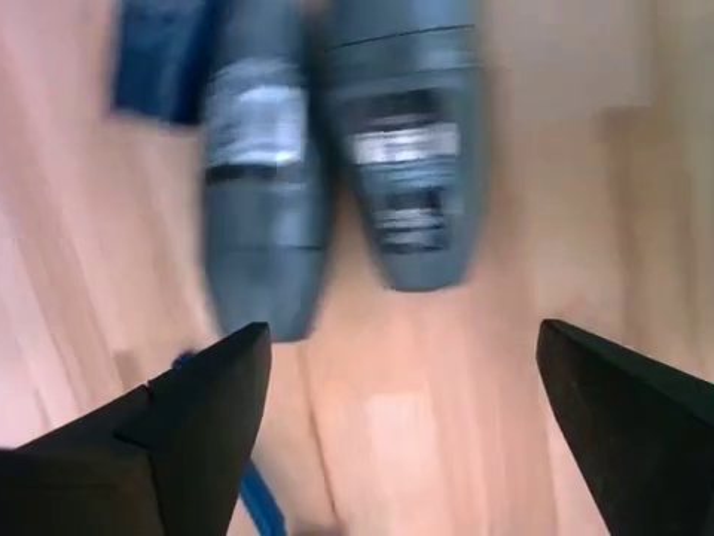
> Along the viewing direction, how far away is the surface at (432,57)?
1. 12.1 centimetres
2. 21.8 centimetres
1.
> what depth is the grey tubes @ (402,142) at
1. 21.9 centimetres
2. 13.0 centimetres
2.
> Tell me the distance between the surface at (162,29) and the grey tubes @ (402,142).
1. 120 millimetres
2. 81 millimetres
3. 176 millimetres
2.
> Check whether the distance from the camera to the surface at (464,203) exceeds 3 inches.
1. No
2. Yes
2.
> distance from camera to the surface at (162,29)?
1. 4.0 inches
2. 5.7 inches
2.
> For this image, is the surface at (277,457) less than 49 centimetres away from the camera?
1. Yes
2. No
1.
